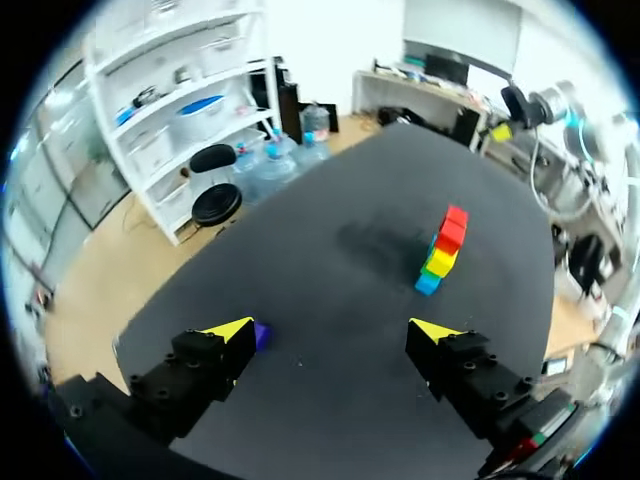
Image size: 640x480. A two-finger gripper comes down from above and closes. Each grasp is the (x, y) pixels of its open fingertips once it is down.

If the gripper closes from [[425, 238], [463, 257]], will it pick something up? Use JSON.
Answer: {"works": true}

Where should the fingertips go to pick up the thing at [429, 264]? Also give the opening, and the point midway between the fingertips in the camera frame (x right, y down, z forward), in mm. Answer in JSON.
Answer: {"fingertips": [[429, 232], [462, 249]], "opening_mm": 53, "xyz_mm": [157, -5, 254]}

